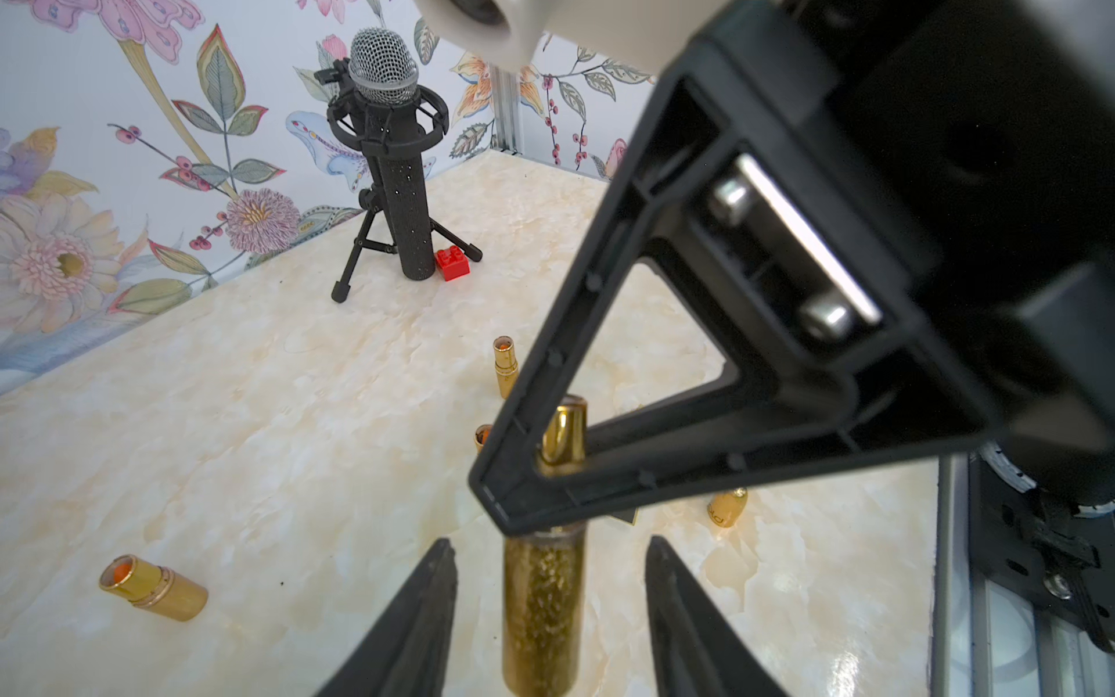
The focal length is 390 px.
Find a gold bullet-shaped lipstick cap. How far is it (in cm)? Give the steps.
Location: (160, 591)
Opposite edges: (105, 569), (203, 607)
Apparent size = sqrt((203 - 105)**2 + (607 - 569)**2) = 105 px
True size ~ 5.7 cm
Depth = focal length * true size / apparent size = 390 * 5.7 / 105 = 21.2 cm
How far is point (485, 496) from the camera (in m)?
0.09
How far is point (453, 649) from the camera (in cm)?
22.8
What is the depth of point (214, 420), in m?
0.34
